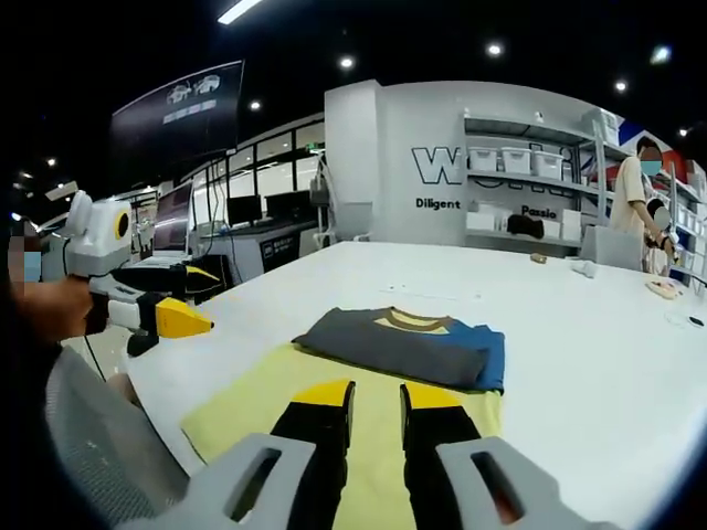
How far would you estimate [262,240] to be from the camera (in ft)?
6.925

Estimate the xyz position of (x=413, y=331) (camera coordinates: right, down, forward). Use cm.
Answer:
(8.3, 9.7, 40.3)

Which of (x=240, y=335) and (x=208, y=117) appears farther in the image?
(x=208, y=117)

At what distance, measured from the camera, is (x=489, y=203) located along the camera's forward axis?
2.285 metres

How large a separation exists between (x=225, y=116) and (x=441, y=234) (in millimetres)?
2502

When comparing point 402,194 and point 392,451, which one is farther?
point 402,194

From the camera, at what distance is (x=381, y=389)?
0.280 m

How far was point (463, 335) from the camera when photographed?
366mm

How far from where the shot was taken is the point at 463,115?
1.599m

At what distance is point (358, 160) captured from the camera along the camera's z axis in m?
2.442

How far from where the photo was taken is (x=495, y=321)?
418 mm

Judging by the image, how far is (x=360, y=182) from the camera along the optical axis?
251.1 cm

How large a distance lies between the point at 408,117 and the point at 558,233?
2.120 m

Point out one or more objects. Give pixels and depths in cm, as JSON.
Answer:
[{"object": "garment", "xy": [403, 346], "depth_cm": 36.1}, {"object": "template", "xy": [238, 409], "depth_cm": 23.4}]

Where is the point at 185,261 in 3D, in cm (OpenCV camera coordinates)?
(-54.4, -4.9, 54.1)

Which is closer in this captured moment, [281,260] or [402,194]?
[281,260]

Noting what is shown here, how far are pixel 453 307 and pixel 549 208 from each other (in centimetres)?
257.0

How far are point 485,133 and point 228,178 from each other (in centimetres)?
499.3
